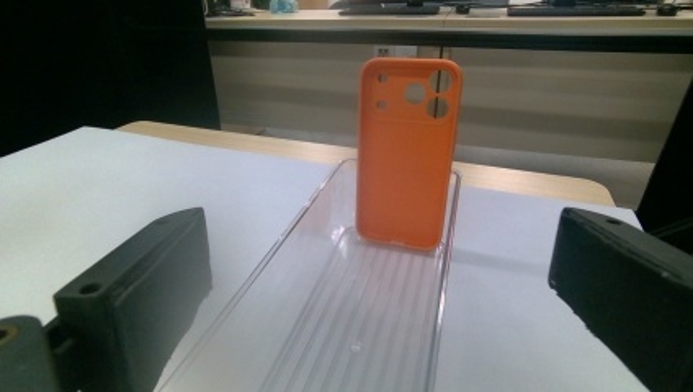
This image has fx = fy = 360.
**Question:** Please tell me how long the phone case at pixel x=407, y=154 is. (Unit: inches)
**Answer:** 6.1 inches

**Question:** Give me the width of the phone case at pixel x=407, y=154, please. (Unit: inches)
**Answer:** 3.0 inches

